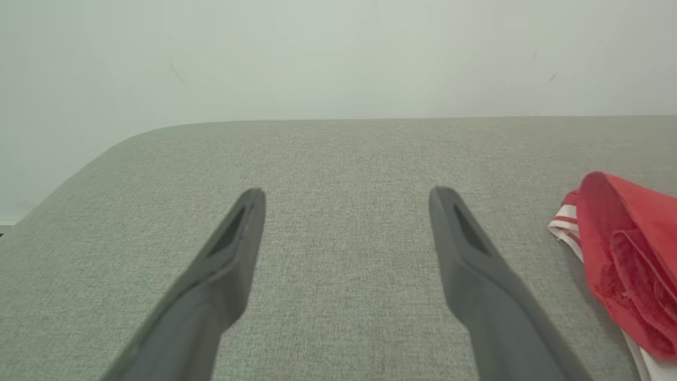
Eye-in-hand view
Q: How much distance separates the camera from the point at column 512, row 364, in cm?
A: The point at column 512, row 364 sits about 7.0 centimetres away.
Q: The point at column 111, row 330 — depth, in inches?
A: 9.7 inches from the camera.
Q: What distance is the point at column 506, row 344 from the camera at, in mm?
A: Looks like 73 millimetres.
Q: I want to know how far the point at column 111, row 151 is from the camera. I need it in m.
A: It's 0.479 metres away.
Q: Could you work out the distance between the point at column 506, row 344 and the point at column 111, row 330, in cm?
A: Approximately 24.9 centimetres.
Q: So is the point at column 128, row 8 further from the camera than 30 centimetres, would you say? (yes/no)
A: Yes.
